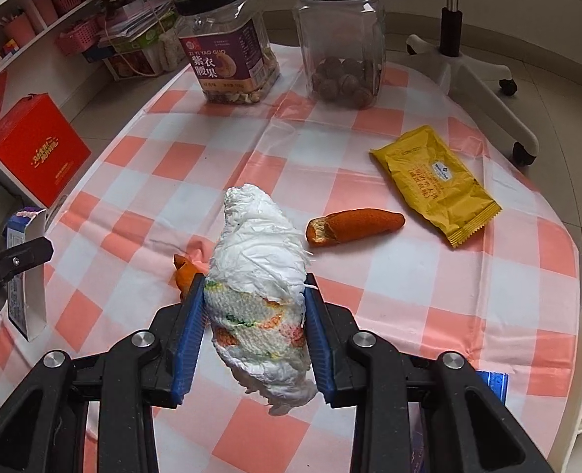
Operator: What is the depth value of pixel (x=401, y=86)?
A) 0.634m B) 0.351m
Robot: B) 0.351m
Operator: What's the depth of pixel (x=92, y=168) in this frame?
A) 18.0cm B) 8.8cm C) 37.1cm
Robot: C) 37.1cm
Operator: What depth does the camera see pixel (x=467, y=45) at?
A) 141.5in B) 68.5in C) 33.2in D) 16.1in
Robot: C) 33.2in
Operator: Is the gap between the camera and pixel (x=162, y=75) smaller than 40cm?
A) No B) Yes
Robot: A) No
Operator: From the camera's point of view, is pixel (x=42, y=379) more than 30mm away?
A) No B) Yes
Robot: B) Yes
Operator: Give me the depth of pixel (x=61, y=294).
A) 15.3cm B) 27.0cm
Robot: B) 27.0cm
